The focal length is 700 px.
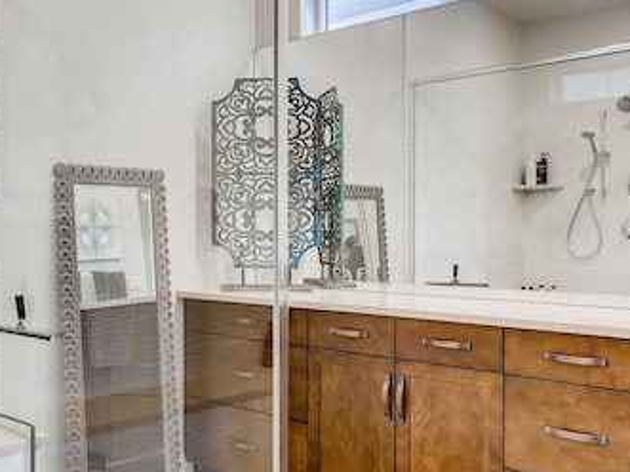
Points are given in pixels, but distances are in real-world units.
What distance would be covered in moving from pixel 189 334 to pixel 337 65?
4.92 ft

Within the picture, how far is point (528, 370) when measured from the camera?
7.34 ft

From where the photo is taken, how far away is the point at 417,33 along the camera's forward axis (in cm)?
295

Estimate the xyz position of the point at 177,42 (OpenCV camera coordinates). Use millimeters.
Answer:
(-456, -639, 2289)

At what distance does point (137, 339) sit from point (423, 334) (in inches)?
38.4

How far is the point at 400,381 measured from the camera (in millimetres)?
2490

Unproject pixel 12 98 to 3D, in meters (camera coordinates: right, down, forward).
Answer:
(-0.99, -0.45, 2.20)

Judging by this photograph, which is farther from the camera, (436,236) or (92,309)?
(436,236)

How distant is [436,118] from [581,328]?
112 cm

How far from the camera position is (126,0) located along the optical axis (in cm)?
227

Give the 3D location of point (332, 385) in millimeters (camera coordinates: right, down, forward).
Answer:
(59, 569, 2669)

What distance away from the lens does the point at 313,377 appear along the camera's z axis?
2724mm

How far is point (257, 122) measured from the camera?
2036 mm

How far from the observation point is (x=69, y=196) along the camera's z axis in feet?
7.33

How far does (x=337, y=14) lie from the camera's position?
3.25 m

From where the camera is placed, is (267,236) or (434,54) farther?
(434,54)

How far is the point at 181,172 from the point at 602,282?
1472 millimetres

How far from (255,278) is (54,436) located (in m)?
0.94

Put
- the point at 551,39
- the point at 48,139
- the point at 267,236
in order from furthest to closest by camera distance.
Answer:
the point at 551,39 > the point at 48,139 > the point at 267,236

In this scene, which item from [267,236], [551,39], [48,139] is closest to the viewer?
[267,236]

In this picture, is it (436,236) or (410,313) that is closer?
(410,313)

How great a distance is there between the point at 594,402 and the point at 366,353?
0.77 meters

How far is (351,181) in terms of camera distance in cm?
310
